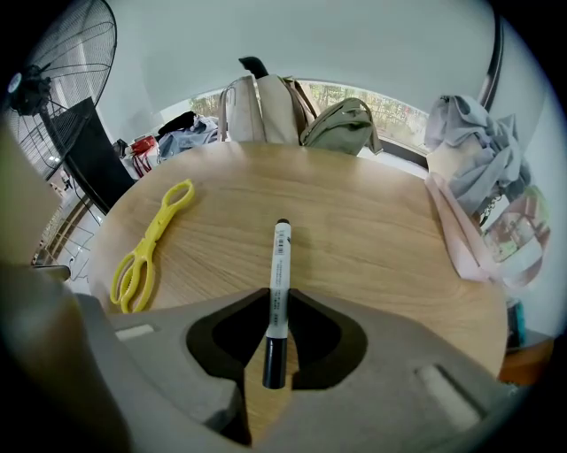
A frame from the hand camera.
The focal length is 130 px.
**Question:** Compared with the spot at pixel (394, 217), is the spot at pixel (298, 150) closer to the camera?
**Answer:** no

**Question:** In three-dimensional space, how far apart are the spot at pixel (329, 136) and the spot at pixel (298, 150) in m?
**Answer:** ~0.083 meters

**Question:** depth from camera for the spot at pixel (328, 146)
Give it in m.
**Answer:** ~0.291 meters

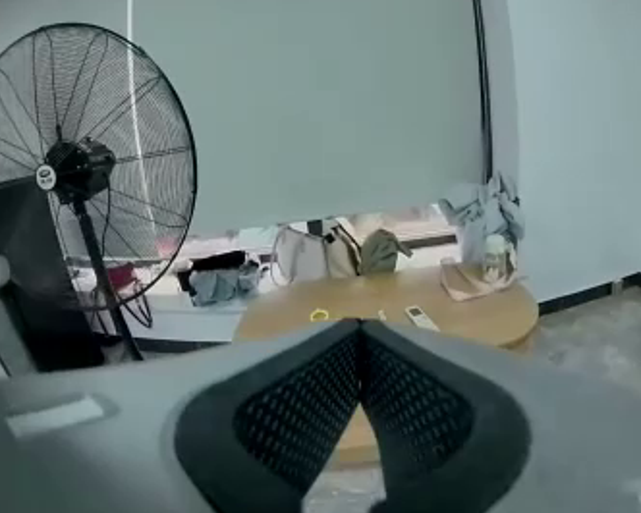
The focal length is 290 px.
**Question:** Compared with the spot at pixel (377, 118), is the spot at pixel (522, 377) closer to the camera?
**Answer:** yes

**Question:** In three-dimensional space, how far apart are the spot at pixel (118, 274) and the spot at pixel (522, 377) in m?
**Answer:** ~1.785 meters

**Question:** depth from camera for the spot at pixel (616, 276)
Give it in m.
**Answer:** ~1.214 meters

